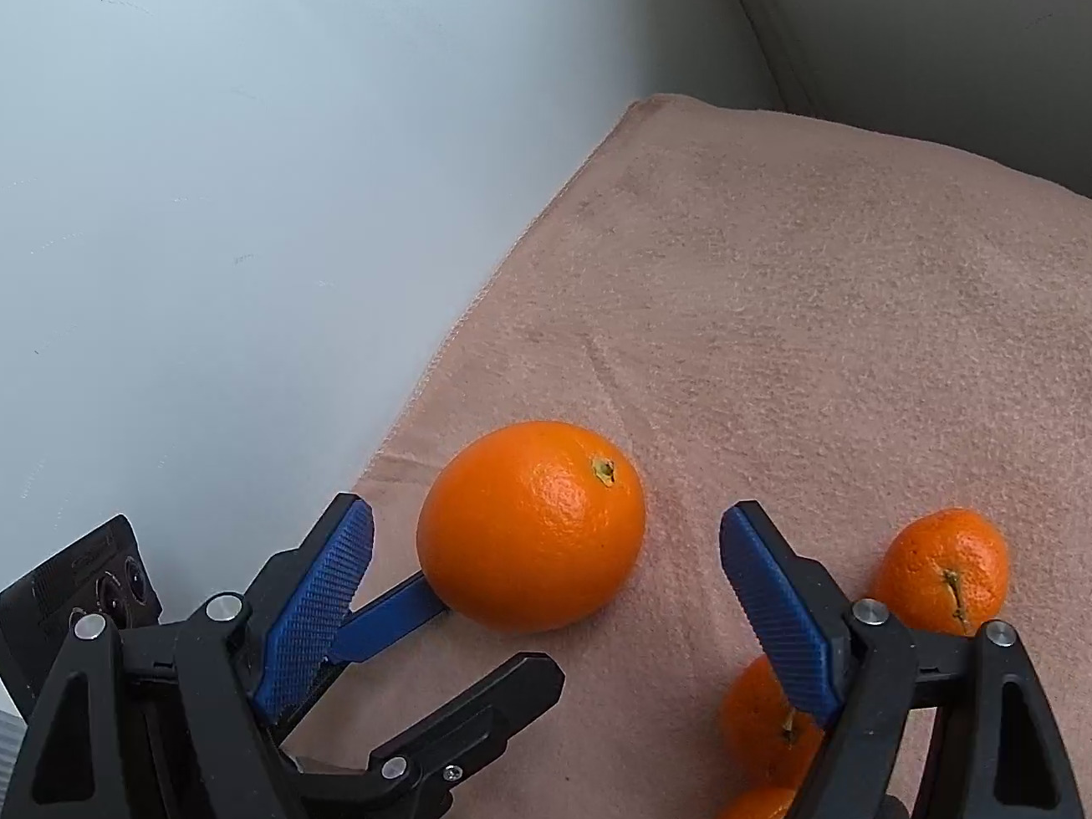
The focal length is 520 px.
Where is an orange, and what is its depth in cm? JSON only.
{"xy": [530, 525], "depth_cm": 12.8}
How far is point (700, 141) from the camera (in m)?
0.222
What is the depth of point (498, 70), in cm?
21.2
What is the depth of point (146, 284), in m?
0.153
